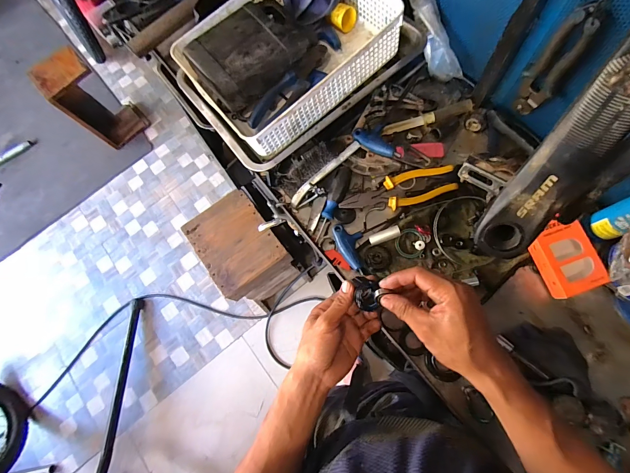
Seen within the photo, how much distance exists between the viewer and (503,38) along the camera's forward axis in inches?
17.68

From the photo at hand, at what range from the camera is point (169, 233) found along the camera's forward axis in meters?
1.55

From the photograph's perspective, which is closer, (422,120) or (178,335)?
(422,120)

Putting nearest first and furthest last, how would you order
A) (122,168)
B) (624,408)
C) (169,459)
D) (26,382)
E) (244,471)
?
(244,471), (624,408), (169,459), (26,382), (122,168)

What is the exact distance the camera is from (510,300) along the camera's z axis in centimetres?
50.6

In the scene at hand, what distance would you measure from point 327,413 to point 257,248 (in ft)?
2.10

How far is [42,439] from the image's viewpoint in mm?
1338

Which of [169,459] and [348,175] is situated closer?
[348,175]

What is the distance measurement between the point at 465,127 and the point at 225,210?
0.81 meters

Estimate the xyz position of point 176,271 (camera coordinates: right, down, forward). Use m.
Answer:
(-0.633, 0.161, 1.510)

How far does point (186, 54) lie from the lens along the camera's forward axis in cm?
54.3

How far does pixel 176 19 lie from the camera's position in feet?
2.33

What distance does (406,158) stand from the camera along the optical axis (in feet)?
1.81

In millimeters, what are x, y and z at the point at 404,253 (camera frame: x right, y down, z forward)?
(161, 31, 549)

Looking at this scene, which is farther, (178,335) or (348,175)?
(178,335)

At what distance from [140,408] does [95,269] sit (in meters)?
0.67

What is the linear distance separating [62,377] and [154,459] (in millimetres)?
561

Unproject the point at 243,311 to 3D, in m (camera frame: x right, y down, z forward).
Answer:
(-0.311, 0.334, 1.432)

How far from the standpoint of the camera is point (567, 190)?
227 mm

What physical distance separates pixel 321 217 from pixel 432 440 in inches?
14.86

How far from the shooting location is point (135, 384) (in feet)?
4.49

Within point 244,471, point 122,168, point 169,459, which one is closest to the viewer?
point 244,471

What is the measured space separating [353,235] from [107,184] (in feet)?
5.16
